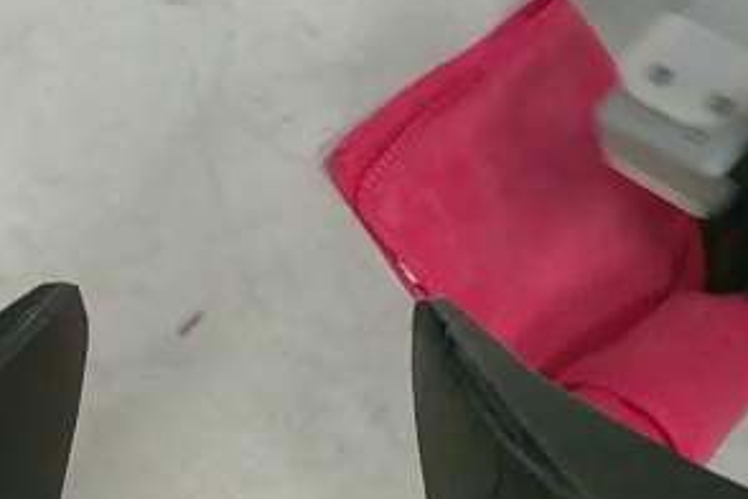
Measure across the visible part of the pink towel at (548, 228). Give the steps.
Real span ≈ 18.5 cm
Edge pixels: (437, 68), (707, 457)
Span in pixels = √((707 − 437)² + (457 − 68)²) = 474 px
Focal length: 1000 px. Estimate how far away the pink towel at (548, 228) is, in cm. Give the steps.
Depth = focal length × real span / span in pixels = 1000 × 18.5 / 474 = 39.0 cm
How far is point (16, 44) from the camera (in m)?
0.360
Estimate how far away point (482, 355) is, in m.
0.115
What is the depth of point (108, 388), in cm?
35.6
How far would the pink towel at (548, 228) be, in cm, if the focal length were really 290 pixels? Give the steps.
Depth = focal length × real span / span in pixels = 290 × 18.5 / 474 = 11.3 cm
